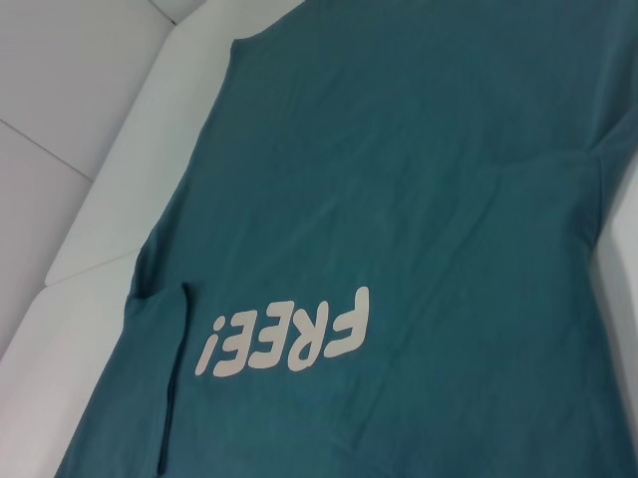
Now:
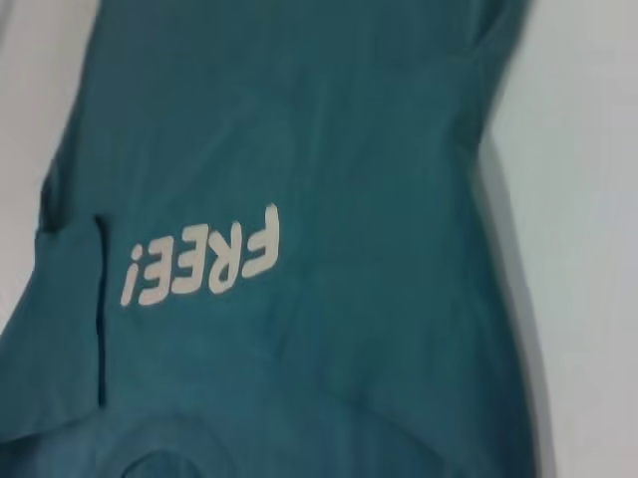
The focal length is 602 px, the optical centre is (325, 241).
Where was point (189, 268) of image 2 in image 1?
[270, 343]
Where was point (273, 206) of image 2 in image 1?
[365, 289]
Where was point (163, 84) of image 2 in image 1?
[269, 168]
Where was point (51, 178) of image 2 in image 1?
[149, 246]
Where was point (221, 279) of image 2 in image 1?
[301, 357]
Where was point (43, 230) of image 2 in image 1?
[134, 296]
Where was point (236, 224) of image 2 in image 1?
[324, 303]
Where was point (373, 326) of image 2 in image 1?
[465, 423]
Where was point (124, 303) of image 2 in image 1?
[198, 373]
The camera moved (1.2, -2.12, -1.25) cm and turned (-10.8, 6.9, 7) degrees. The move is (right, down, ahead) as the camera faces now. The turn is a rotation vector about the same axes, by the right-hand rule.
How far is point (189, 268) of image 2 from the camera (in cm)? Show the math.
Same point in image 1: (270, 343)
Lens distortion: small
Without the rotation = (270, 343) rotated by (10.8, -6.9, -7) degrees = (203, 240)
Disparity in y = 240 - 268 = -28 px
Pixels from centre = 240 - 241 = -1 px
Depth = (focal length · move down - pixels from centre · move ahead) / disparity = (602 · (-2.12) - (-1) · (-1.25)) / (-28) = (-1276.24 - 1.25) / (-28) = -1277.49 / (-28) = 45.6 cm
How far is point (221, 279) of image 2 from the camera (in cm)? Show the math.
Same point in image 1: (301, 357)
Lens distortion: small
Without the rotation = (301, 357) rotated by (10.8, -6.9, -7) degrees = (236, 249)
Disparity in y = 249 - 279 = -30 px
Pixels from centre = 249 - 241 = 8 px
Depth = (focal length · move down - pixels from centre · move ahead) / disparity = (602 · (-2.12) - 8 · (-1.25)) / (-30) = (-1276.24 - (-10)) / (-30) = -1266.24 / (-30) = 42.2 cm
